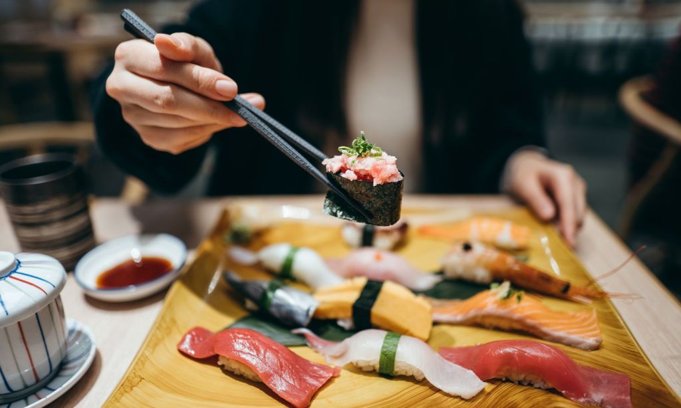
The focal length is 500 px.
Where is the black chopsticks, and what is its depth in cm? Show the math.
Location: (259, 121)
Endpoints: (122, 10), (370, 214)
Size in the image = √((370 − 122)² + (214 − 10)²) = 321 px
Real size ≈ 18.9 cm
Distance from the camera = focal length × real size ÷ size in the image = 500 × 18.9 ÷ 321 = 29.4 cm
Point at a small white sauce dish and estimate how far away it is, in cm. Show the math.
Location: (124, 254)
Endpoints: (76, 279), (185, 250)
Size in the image = √((185 − 76)² + (279 − 250)²) = 113 px
Real size ≈ 8.4 cm
Distance from the camera = focal length × real size ÷ size in the image = 500 × 8.4 ÷ 113 = 37.2 cm
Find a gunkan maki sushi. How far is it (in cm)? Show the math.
Location: (365, 183)
Endpoints: (344, 146), (388, 224)
Size in the image = √((388 − 344)² + (224 − 146)²) = 90 px
Real size ≈ 5.0 cm
Distance from the camera = focal length × real size ÷ size in the image = 500 × 5.0 ÷ 90 = 27.8 cm
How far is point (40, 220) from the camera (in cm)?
34.5
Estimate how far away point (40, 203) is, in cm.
34.1
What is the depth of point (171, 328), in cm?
31.6
